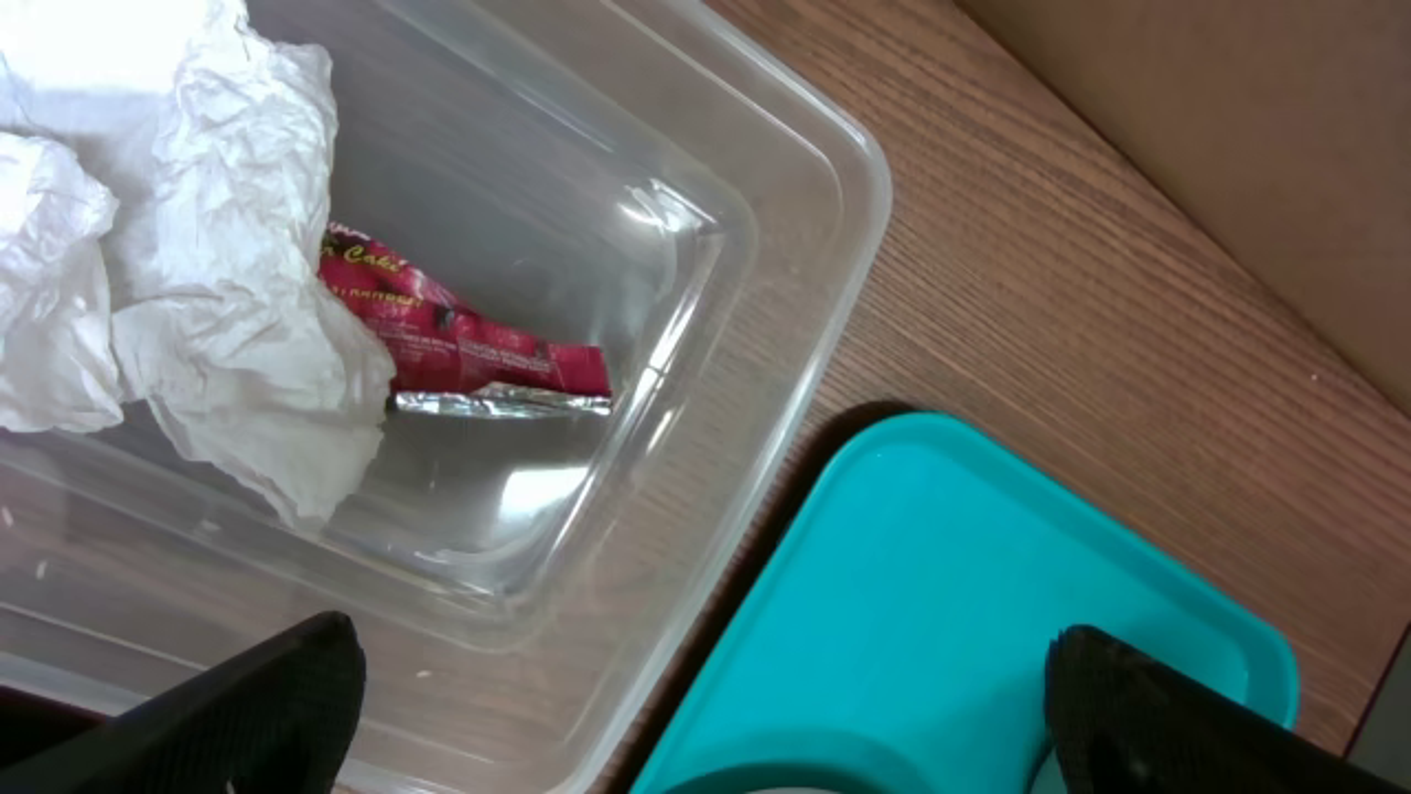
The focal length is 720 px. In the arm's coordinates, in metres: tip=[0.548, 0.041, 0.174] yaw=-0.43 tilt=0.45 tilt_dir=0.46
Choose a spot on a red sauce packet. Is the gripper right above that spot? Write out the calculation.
Red sauce packet: pixel (477, 371)
Where the gripper would land: (565, 439)
Offset right in the picture ~ -0.030 m
Offset up in the picture ~ 0.027 m
Picture right, in the arm's axes = (cos(yaw), sin(yaw)) = (cos(-0.43), sin(-0.43)) = (0.909, -0.417)
Picture up, in the arm's axes = (-sin(yaw), cos(yaw)) = (0.417, 0.909)
Move = offset right * picture right + offset up * picture up = -0.030 * (0.909, -0.417) + 0.027 * (0.417, 0.909) = (-0.016, 0.037) m
New position = tip + move = (0.548, 0.041) + (-0.016, 0.037) = (0.532, 0.078) m
Distance to move = sqrt((-0.016)**2 + 0.037**2) = 0.040 m
Lined up (within 0.02 m)? 0.040 >= 0.02, so no
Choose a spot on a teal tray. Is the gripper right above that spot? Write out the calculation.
Teal tray: pixel (865, 693)
Where the gripper would land: (565, 439)
Offset right in the picture ~ 0.127 m
Offset up in the picture ~ -0.117 m
Picture right, in the arm's axes = (cos(yaw), sin(yaw)) = (cos(-0.43), sin(-0.43)) = (0.909, -0.417)
Picture up, in the arm's axes = (-sin(yaw), cos(yaw)) = (0.417, 0.909)
Move = offset right * picture right + offset up * picture up = 0.127 * (0.909, -0.417) + (-0.117) * (0.417, 0.909) = (0.067, -0.159) m
New position = tip + move = (0.548, 0.041) + (0.067, -0.159) = (0.615, -0.118) m
Distance to move = sqrt(0.067**2 + (-0.159)**2) = 0.173 m
Lined up (within 0.02 m)? 0.173 >= 0.02, so no
